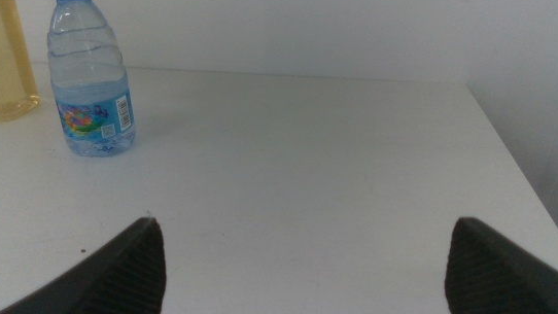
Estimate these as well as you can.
How far forward until the jaws are level with the bottle @ 86,66 (centimetres)?
Answer:
approx. 29.4 centimetres
What's the lateral misalignment of the bottle @ 86,66 relative to the jaws (centimetres)?
Answer:
left by 17.5 centimetres
